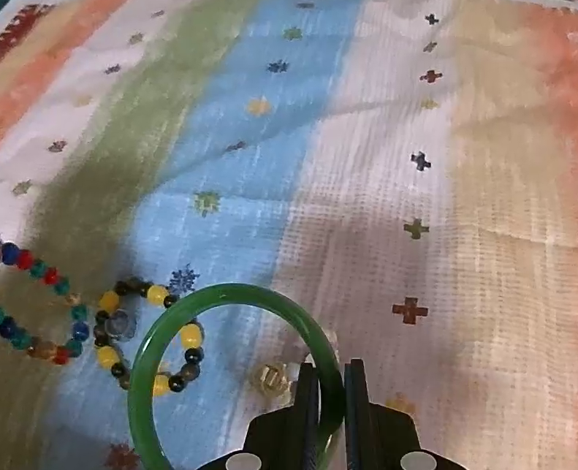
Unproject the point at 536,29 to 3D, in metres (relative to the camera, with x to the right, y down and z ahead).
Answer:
(0.271, -0.241, 0.416)

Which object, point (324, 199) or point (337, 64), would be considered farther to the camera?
point (337, 64)

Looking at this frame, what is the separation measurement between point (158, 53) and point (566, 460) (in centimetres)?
49.8

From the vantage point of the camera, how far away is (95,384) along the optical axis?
241 mm

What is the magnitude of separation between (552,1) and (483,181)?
1.250 ft

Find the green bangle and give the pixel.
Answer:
(222,370)

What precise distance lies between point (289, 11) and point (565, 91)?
0.304 meters

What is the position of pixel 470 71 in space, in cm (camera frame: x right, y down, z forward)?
(16.0, -15.2, 36.8)

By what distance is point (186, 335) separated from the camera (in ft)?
0.814

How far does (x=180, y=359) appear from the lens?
246 millimetres

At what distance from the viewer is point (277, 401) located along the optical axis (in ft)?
0.732

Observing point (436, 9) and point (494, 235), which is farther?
point (436, 9)

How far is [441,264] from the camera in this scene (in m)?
0.257

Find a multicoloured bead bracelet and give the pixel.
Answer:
(34, 310)

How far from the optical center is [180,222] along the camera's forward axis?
0.993 ft

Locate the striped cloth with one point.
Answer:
(522,202)

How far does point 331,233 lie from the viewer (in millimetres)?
280

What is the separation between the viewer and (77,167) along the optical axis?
1.169 ft

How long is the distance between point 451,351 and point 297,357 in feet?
0.275

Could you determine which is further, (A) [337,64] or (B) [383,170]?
(A) [337,64]
